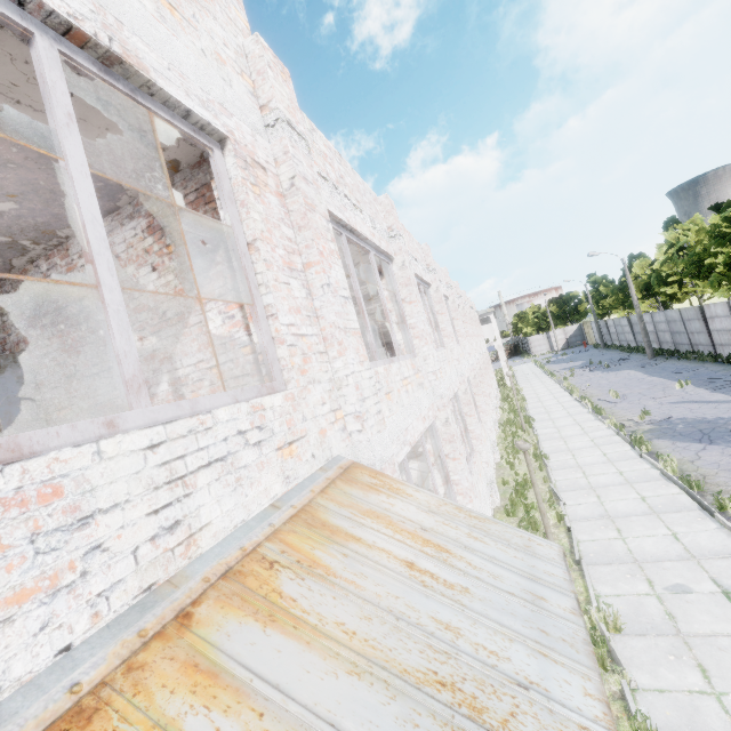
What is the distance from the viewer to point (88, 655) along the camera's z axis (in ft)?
4.21

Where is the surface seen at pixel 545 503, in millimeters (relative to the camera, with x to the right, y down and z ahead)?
(5576, 4266, 11328)

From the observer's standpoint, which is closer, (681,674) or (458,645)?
(458,645)

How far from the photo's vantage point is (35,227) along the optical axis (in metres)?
4.07

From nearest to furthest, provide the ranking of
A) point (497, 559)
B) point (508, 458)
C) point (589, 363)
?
point (497, 559) < point (508, 458) < point (589, 363)

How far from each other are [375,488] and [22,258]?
5248 mm

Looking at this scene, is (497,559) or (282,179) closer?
(497,559)

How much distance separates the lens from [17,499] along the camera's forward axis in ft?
4.13

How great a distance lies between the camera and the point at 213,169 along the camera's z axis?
10.0 feet

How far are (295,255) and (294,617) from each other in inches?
119

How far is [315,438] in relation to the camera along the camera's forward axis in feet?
10.2

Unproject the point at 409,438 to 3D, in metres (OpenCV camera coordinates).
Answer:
(0.67, 1.10, 5.54)

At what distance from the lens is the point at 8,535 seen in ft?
3.99

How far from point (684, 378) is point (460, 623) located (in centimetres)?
2712

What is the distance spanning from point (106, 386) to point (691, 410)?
2091cm

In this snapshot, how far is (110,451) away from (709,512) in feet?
39.1

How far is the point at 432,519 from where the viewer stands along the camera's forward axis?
271cm

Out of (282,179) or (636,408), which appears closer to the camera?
(282,179)

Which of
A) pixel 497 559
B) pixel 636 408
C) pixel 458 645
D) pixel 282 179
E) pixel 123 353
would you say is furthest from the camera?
pixel 636 408

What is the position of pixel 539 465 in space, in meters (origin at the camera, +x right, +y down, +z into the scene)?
(6.57, 3.77, 13.78)

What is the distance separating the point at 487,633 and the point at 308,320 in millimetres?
2736

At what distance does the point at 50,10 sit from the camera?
6.19ft

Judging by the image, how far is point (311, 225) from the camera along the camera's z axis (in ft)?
12.1
